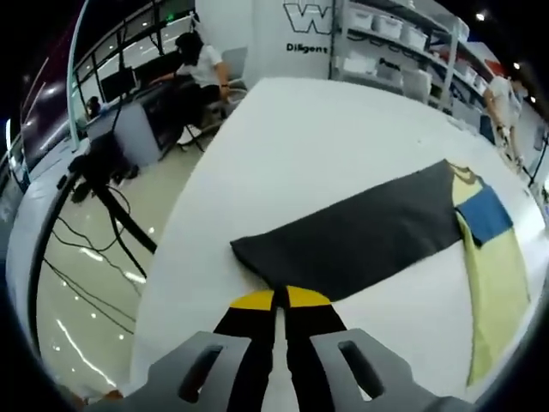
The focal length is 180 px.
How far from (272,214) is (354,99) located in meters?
0.56

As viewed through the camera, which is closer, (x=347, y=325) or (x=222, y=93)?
(x=347, y=325)

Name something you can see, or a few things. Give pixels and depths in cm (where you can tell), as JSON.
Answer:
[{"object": "black tripod", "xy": [107, 193]}, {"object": "folded blue sleeve", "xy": [486, 215]}, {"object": "shirt", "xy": [497, 266]}, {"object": "white table", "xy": [301, 146], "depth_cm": 29.9}, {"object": "dark grey sleeve", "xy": [360, 236], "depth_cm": 17.9}, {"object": "seated person", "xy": [202, 64], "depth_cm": 116.0}]

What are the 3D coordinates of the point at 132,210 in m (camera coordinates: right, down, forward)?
(-1.260, 0.043, 1.202)

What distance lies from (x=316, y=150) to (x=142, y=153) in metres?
1.88

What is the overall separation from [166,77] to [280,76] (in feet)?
4.67

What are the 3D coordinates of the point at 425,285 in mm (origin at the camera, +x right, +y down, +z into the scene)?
(163, 88, 137)

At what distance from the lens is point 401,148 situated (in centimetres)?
31.1

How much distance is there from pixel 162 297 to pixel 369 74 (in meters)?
2.23

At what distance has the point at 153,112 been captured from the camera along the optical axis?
48.53 inches

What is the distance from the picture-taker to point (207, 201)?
0.737 ft

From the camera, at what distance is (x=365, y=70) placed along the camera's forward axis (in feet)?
4.93

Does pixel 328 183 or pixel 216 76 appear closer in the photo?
pixel 328 183

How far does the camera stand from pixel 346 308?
0.450 feet

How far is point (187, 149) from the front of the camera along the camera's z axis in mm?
1679

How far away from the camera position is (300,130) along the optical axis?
1.118 ft

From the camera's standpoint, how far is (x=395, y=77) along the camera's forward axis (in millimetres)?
1728

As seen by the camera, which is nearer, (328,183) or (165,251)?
(165,251)
